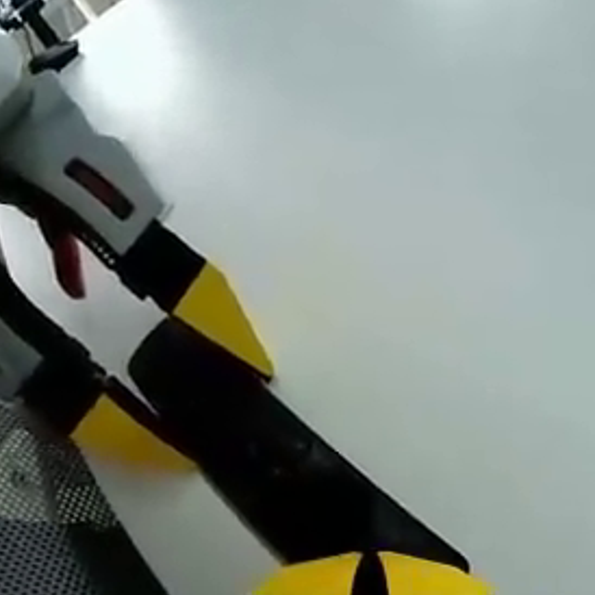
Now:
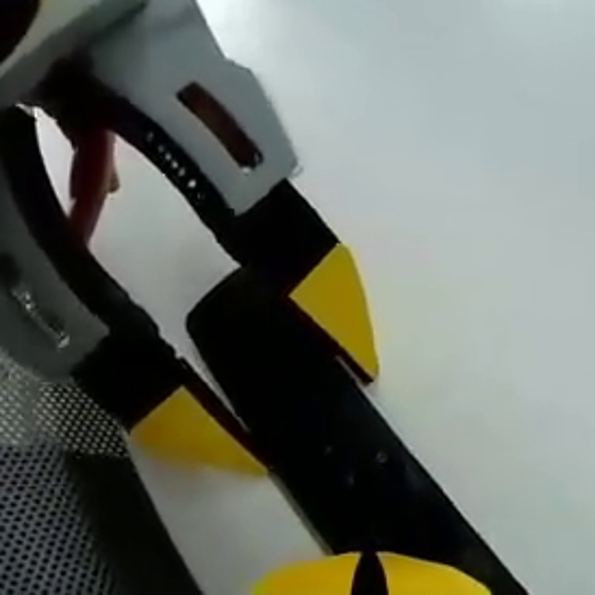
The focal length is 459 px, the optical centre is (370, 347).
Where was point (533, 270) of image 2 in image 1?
[426, 245]
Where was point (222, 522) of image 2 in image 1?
[170, 520]
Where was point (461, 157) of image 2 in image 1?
[354, 162]
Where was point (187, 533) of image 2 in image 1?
[142, 534]
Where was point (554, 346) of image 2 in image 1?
[454, 309]
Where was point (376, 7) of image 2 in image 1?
[280, 48]
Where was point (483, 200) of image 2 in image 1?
[375, 195]
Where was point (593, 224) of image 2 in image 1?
[484, 192]
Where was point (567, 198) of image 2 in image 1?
[457, 175]
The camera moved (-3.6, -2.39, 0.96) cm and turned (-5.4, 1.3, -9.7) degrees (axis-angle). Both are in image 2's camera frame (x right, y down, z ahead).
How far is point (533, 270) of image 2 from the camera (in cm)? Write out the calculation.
Match in image 1: (426, 245)
Lens distortion: too large to triangulate
Depth by eye ~ 16.6 cm
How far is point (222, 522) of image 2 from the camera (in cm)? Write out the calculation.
Match in image 1: (170, 520)
Lens distortion: too large to triangulate
Depth by eye ~ 14.4 cm
